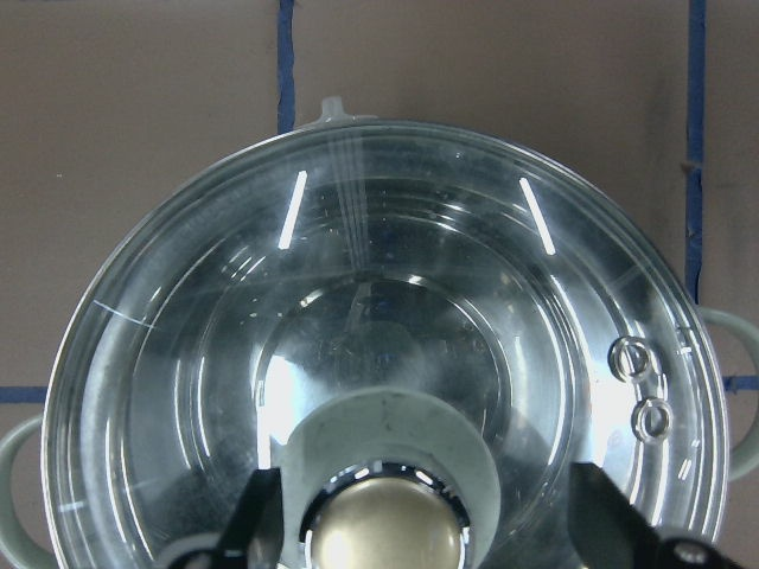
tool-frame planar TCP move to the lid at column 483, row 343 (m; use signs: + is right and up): [+0.040, +0.013]
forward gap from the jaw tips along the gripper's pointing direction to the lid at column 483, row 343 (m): 0.129
